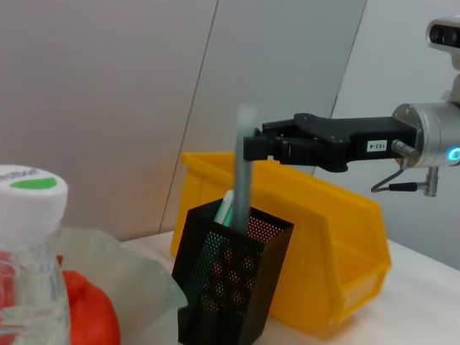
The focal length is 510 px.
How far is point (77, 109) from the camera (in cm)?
47.7
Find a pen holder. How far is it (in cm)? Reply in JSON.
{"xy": [227, 269], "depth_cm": 40.2}
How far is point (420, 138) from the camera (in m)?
0.422
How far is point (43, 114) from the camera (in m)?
0.449
